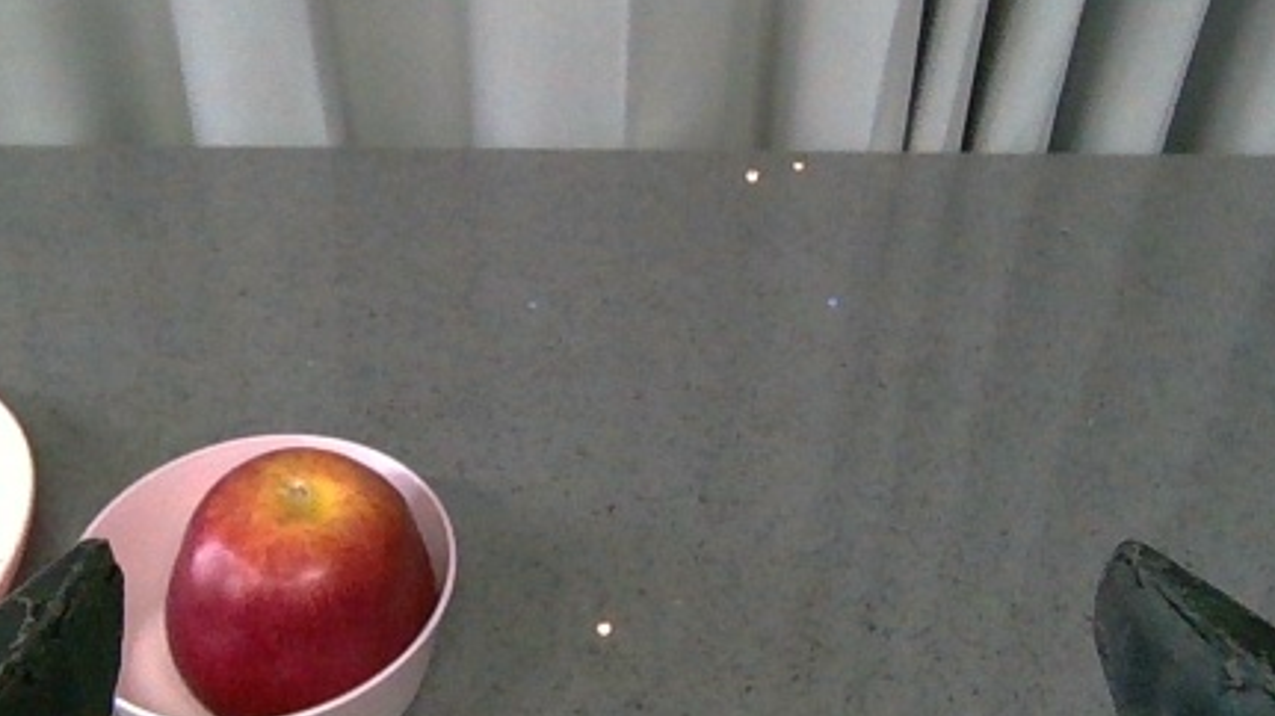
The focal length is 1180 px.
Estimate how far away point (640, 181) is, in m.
0.704
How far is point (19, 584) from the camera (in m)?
0.428
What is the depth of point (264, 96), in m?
0.727
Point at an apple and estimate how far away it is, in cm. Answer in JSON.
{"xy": [306, 584], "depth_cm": 33.7}
